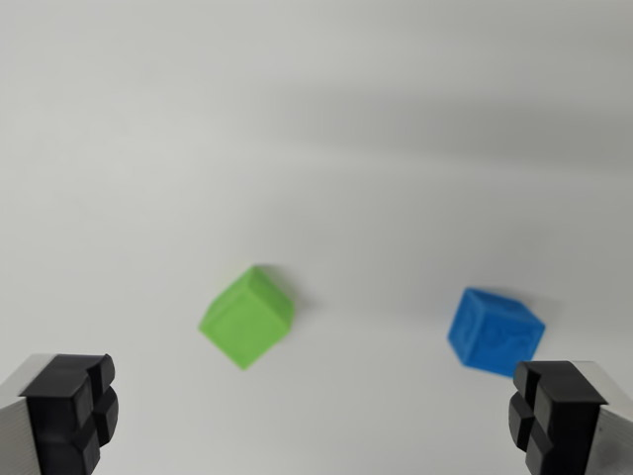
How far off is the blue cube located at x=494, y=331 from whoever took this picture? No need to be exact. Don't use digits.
forty-two centimetres
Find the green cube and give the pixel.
x=247, y=316
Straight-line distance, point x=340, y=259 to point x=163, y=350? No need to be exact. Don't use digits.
nineteen centimetres
